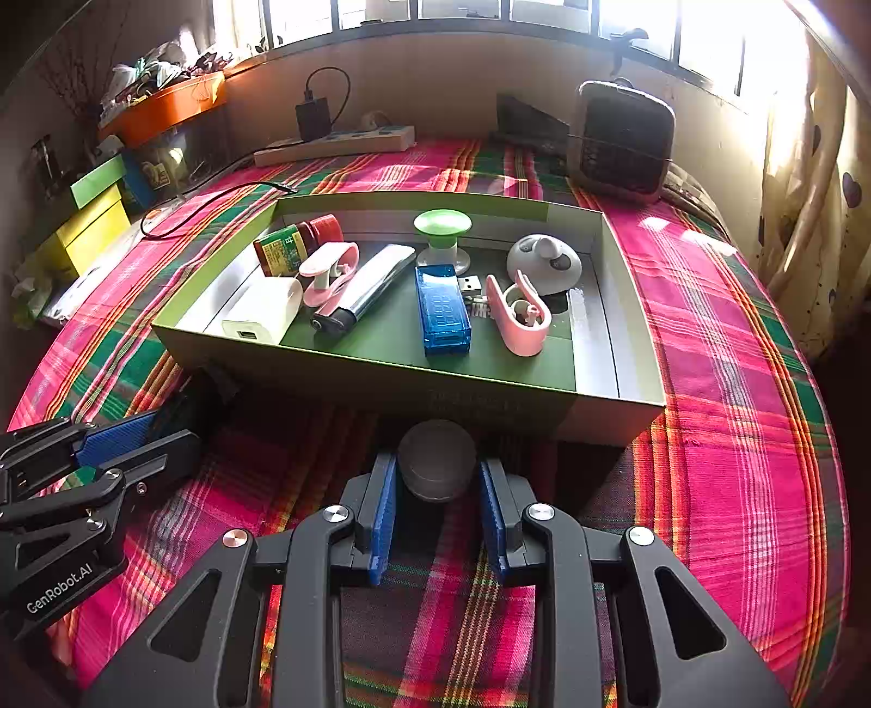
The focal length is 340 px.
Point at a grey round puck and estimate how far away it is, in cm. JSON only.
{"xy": [437, 459], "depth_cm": 10.8}
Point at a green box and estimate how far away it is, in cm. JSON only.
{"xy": [381, 365], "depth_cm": 11.2}
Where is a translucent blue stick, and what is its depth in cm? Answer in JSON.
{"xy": [442, 310], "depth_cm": 15.5}
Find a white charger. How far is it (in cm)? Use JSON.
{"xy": [264, 313], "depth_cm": 15.2}
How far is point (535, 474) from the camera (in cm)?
12.3
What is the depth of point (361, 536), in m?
0.073
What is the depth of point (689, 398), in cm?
13.9
